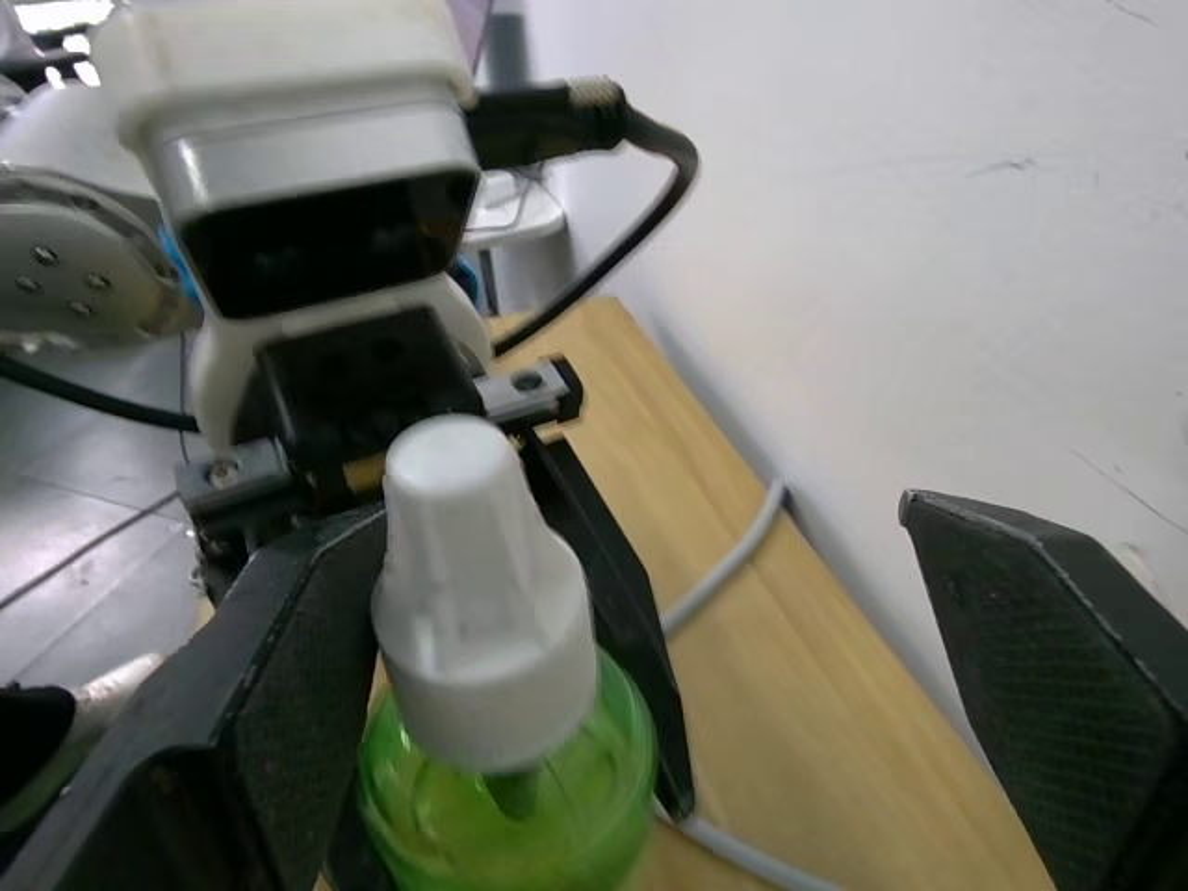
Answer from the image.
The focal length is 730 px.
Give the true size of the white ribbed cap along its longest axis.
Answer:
0.043 m.
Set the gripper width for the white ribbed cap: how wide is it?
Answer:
0.025 m.
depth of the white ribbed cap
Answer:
0.079 m.
